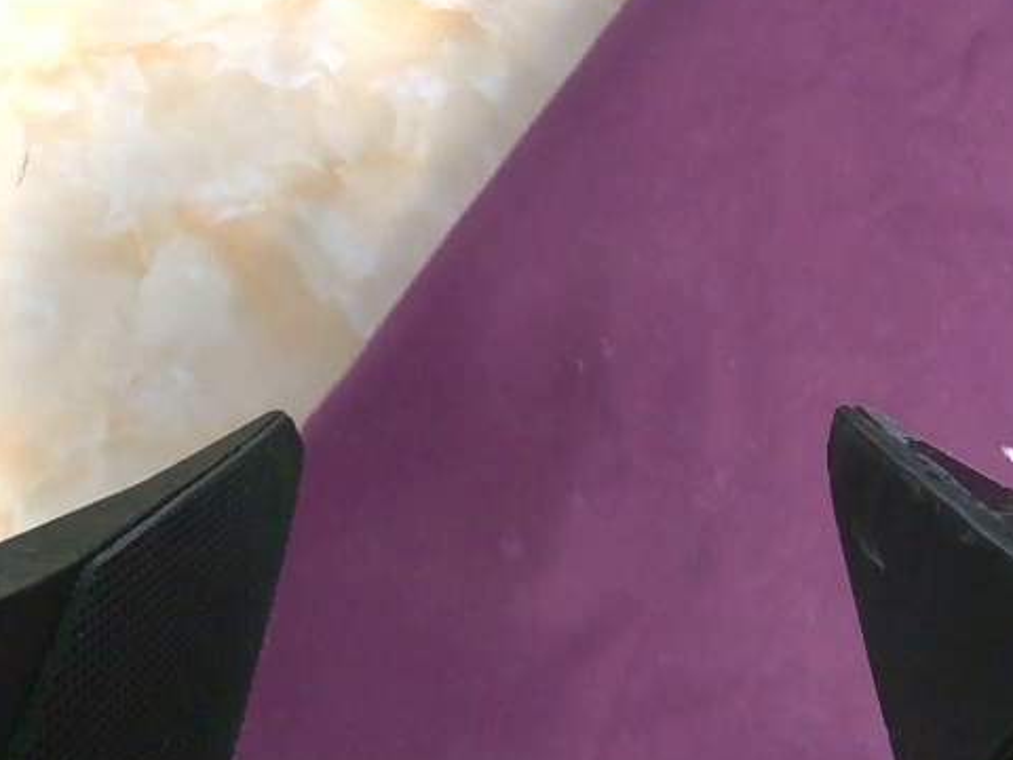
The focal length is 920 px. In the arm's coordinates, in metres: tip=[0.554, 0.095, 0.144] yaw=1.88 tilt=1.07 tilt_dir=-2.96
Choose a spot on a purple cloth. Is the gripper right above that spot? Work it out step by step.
Purple cloth: pixel (925, 176)
Where the gripper would land: (522, 440)
Error right in the image ≈ 0.102 m
Error up in the image ≈ 0.066 m
Image right, in the arm's axes = (cos(yaw), sin(yaw)) = (cos(1.88), sin(1.88)) = (-0.304, 0.953)
Image up, in the arm's axes = (-sin(yaw), cos(yaw)) = (-0.953, -0.304)
Move = error right · image right + error up · image up = 0.102 · (-0.304, 0.953) + 0.066 · (-0.953, -0.304) = (-0.094, 0.077) m
New position = tip + move = (0.554, 0.095) + (-0.094, 0.077) = (0.460, 0.172) m
Length of the move = √((-0.094)² + 0.077²) = 0.122 m
Lined up (within 0.02 m)? 0.122 ≥ 0.02, so no
